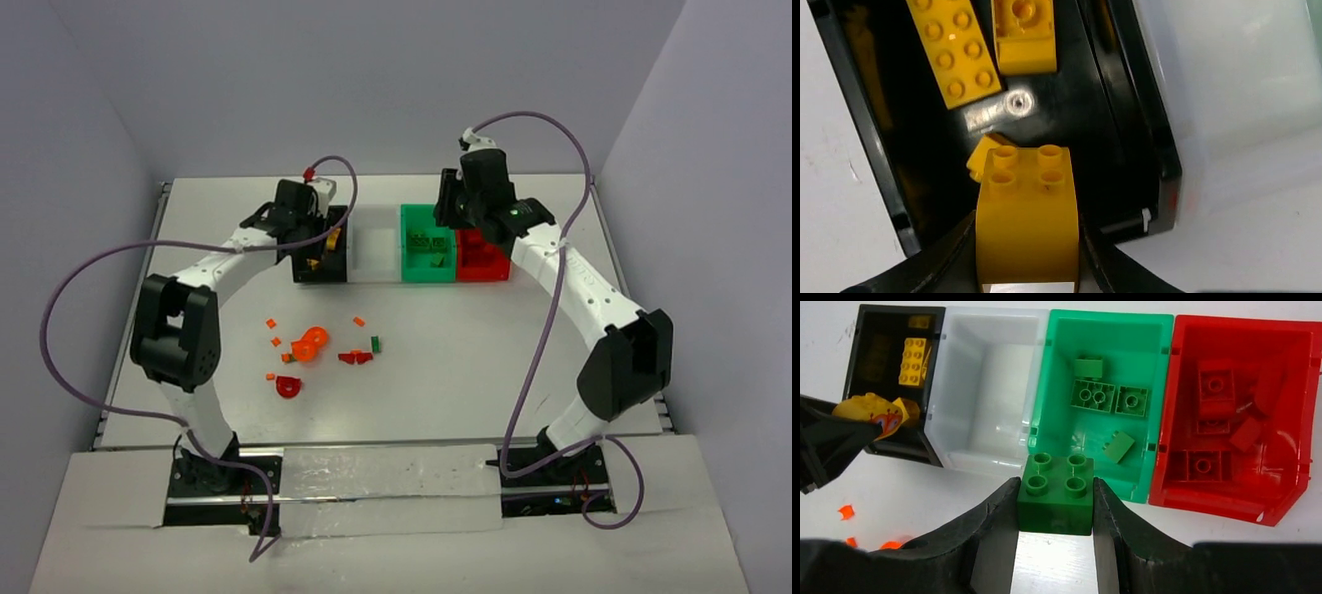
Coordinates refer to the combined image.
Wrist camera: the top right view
[request] quick check: the flat yellow eight-stud brick seen at 954,40 left or right of the tool tip
[reply] Left
[request] In the approach direction, what's the distance between the fingertips and the flat yellow eight-stud brick seen at 954,40?
[reply] 0.102 m
